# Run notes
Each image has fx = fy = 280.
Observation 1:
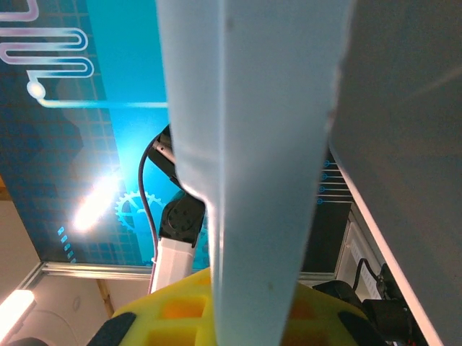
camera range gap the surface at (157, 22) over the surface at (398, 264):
0.350 metres
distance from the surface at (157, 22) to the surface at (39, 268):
0.793 metres
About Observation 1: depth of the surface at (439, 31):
0.292 metres
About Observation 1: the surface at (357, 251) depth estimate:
0.688 metres
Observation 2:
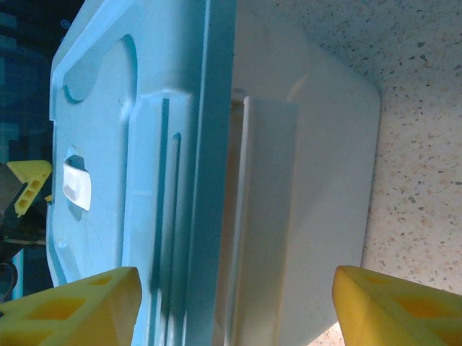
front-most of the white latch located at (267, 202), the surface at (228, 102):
the surface at (228, 102)
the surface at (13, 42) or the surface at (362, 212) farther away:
the surface at (13, 42)
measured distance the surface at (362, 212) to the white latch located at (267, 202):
0.110 metres
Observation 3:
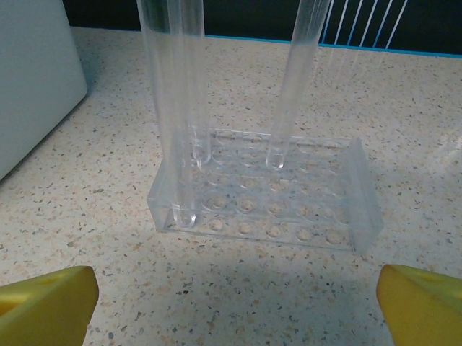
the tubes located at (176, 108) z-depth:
0.128 metres
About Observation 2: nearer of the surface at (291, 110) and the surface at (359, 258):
the surface at (291, 110)
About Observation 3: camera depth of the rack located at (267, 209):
0.201 metres
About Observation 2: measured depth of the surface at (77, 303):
0.070 metres
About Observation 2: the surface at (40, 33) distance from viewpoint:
0.592 metres
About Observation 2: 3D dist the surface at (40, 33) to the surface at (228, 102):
0.705 metres
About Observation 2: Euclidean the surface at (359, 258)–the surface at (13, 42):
0.728 metres
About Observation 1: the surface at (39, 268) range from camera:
0.853 metres
